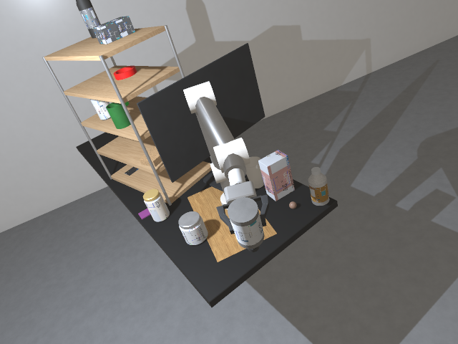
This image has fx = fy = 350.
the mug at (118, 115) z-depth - 1.4m
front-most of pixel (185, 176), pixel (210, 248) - Pixel (210, 248)
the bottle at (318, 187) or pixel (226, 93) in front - The bottle at (318, 187)
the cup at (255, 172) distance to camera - 1.4m
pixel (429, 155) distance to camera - 2.7m
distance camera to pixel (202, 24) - 3.2m
